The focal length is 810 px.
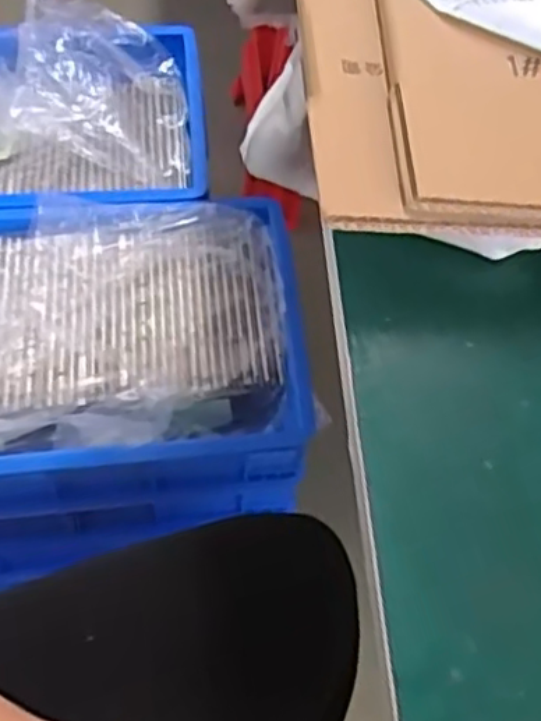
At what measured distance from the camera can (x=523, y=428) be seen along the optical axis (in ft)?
1.394

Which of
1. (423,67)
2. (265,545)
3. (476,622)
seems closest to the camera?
(476,622)

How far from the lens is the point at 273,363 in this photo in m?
0.824

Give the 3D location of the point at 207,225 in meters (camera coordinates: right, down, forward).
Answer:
(-0.069, -0.150, 0.882)

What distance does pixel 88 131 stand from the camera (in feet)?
2.938

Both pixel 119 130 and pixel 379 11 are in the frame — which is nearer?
pixel 379 11

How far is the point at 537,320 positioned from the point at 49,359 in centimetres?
50.4

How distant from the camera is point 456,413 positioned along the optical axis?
425mm

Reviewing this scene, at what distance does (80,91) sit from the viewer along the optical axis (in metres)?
0.905

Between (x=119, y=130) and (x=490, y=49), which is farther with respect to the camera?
(x=119, y=130)

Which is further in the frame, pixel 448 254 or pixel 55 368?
pixel 55 368

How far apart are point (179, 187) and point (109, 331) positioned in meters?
0.194

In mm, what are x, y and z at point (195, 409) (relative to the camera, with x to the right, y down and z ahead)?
(-72, 46, 814)

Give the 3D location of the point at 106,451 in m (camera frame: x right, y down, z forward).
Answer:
(-0.148, 0.080, 0.763)

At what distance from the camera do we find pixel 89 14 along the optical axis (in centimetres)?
97.3

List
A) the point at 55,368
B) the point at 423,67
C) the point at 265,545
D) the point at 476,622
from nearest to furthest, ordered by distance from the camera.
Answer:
the point at 476,622 → the point at 423,67 → the point at 265,545 → the point at 55,368

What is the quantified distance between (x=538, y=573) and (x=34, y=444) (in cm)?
53.6

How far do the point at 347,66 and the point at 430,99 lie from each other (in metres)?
0.054

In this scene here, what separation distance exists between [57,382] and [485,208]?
0.505 m

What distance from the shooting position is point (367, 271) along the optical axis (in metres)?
0.448

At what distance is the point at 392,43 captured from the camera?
468 mm

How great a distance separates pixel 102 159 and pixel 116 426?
0.326 metres

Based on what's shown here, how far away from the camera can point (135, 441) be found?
2.566ft
